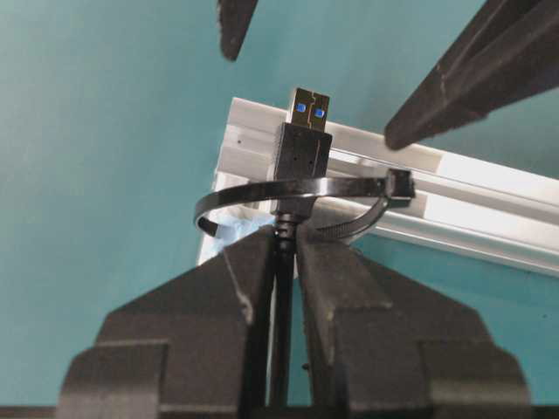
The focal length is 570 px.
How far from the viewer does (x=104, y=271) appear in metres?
0.199

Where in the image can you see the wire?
(281, 350)

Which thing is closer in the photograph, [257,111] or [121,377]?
[121,377]

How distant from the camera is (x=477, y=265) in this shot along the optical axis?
225 mm

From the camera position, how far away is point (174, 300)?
0.092 meters

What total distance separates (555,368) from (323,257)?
0.498 ft

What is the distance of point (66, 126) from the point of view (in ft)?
0.685

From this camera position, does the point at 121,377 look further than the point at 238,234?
No

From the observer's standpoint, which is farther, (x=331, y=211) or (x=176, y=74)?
(x=176, y=74)

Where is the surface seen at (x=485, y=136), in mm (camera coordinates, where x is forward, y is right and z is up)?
(239, 88, 34)

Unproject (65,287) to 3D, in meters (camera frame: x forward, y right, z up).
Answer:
(0.195, -0.072, -0.024)

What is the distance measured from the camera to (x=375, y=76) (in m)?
0.237

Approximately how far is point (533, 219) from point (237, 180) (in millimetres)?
106

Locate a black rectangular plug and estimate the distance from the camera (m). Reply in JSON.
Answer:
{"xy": [301, 148], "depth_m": 0.145}

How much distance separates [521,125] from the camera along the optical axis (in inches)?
9.61

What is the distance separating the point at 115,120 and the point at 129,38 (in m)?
0.035

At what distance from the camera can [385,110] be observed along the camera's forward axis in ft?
0.768

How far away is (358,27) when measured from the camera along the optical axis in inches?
9.52

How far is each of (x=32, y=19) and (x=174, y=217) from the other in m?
0.095
